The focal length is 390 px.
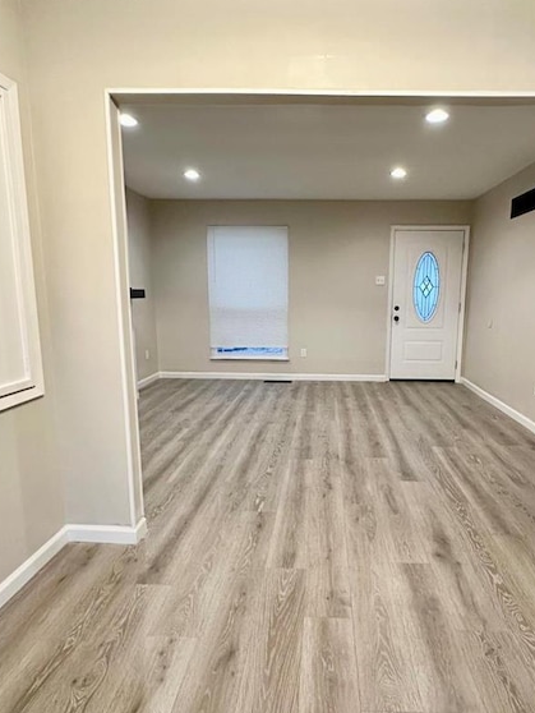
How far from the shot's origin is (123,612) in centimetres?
161

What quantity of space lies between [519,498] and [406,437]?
1145 mm

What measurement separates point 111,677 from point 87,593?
48 centimetres

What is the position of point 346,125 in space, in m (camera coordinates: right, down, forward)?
(0.61, -1.70, 2.87)

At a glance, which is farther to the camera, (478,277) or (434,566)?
(478,277)

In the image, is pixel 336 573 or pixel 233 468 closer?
pixel 336 573

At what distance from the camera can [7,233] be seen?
1734mm

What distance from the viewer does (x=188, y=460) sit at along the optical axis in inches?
120

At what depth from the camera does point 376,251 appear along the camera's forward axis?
5286 millimetres

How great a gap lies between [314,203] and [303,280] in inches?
40.7

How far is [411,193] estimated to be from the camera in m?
4.78

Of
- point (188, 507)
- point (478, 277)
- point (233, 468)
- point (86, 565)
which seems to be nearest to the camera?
point (86, 565)

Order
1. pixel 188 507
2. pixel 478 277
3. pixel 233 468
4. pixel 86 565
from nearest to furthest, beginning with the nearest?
1. pixel 86 565
2. pixel 188 507
3. pixel 233 468
4. pixel 478 277

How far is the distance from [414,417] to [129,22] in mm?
3634

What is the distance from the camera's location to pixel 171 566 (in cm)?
186

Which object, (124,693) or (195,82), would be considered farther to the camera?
(195,82)

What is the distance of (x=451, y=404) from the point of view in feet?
14.1

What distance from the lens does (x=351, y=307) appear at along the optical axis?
5457mm

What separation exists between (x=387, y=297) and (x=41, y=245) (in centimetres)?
442

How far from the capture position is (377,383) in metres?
5.37

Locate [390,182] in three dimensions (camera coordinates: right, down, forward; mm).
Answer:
(1427, -1971, 4340)

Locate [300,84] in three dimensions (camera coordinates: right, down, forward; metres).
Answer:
(0.15, -1.12, 1.64)

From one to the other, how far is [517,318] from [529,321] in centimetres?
23
